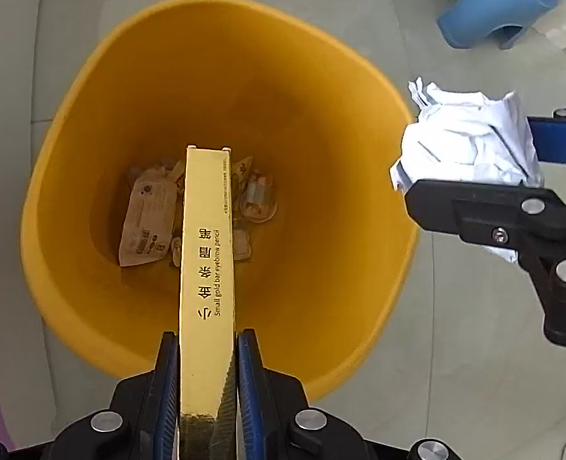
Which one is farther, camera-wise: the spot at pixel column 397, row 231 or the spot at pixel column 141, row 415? spot at pixel column 397, row 231
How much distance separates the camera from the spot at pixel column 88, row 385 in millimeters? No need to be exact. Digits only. 507
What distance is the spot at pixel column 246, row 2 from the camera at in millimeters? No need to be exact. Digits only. 203
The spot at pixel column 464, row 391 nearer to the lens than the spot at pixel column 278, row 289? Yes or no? No
